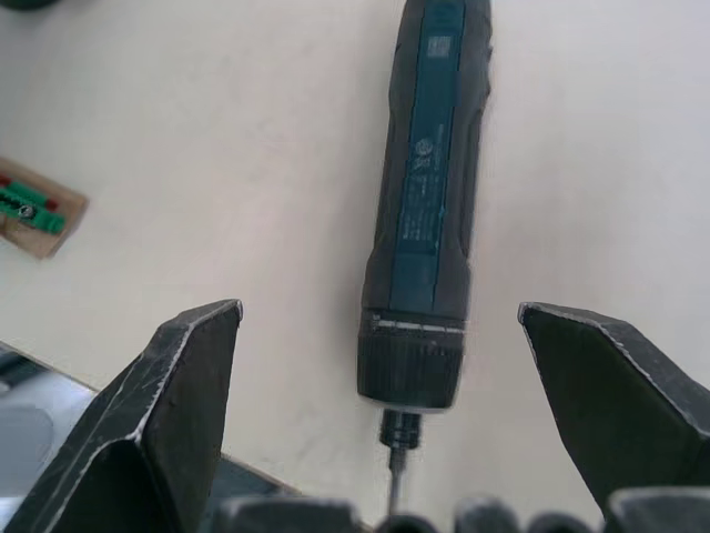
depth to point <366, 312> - 147 mm
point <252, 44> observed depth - 193 mm
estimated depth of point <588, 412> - 78 mm
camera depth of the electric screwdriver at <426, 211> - 146 mm
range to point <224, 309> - 94 mm
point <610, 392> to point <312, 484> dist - 139 mm
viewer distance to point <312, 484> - 177 mm
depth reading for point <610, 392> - 72 mm
